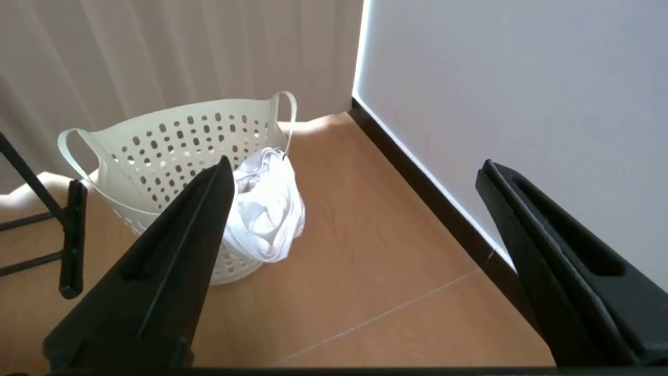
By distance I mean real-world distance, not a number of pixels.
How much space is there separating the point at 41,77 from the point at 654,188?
1359mm

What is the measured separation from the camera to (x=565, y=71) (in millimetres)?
622

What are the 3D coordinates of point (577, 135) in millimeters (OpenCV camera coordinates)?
(464, -103, 631)

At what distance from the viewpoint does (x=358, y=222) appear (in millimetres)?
1051

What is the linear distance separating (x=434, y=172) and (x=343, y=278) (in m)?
0.436

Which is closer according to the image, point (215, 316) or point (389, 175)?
point (215, 316)

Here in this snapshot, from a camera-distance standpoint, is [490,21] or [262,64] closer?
[490,21]

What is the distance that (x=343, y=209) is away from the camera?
3.562 feet

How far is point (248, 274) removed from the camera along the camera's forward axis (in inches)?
34.48

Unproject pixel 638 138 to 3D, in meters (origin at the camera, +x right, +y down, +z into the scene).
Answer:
(0.499, -0.084, 0.542)

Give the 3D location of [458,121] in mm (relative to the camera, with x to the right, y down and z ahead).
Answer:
(340, -183, 906)

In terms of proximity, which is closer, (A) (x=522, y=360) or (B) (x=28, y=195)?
(A) (x=522, y=360)

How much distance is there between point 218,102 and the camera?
882mm

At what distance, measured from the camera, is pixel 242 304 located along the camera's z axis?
0.844 metres

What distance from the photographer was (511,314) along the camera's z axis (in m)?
0.862

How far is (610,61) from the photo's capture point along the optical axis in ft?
1.808

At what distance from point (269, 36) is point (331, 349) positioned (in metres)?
0.926

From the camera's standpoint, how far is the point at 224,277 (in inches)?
32.60

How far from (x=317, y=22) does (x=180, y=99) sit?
515mm

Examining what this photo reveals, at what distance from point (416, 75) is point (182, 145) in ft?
2.335

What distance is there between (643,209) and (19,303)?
1.337m
